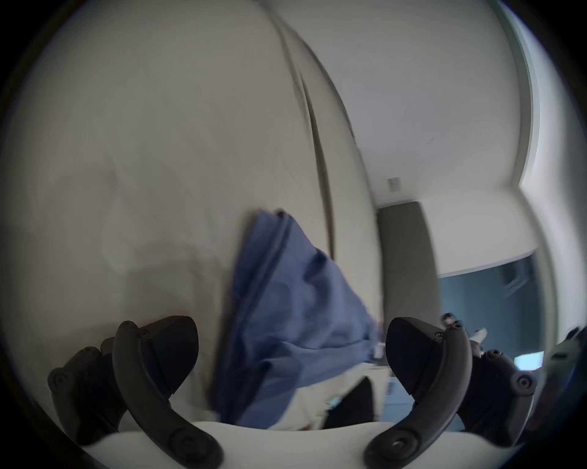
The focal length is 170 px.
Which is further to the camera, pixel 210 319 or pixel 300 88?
pixel 300 88

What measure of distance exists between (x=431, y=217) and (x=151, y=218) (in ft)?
6.462

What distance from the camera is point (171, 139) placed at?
83mm

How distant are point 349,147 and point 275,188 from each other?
81.0 cm

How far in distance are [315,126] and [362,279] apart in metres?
0.460

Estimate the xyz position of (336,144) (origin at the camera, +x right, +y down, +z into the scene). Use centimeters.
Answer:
(13.8, -29.4, 50.6)

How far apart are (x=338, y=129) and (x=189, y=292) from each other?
2.504ft

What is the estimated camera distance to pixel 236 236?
12.4 centimetres

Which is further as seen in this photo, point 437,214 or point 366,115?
point 437,214

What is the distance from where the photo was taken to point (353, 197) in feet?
1.880

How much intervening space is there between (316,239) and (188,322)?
196 mm

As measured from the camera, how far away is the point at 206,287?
9.6cm

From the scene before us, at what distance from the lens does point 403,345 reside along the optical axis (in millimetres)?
63

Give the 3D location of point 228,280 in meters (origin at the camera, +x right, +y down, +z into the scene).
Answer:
(-0.045, 0.031, 0.112)

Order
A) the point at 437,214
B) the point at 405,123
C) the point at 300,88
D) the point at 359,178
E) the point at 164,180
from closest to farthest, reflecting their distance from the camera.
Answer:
1. the point at 164,180
2. the point at 300,88
3. the point at 359,178
4. the point at 405,123
5. the point at 437,214

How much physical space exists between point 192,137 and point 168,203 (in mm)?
54

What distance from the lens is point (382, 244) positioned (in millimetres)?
1473

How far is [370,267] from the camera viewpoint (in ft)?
2.444

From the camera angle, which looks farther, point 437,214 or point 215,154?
point 437,214

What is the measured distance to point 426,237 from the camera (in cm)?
126.5

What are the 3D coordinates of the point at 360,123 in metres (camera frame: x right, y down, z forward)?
(0.513, -0.865, 1.096)

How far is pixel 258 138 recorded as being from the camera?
162mm

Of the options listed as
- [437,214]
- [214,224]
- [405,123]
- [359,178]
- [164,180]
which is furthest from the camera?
[437,214]
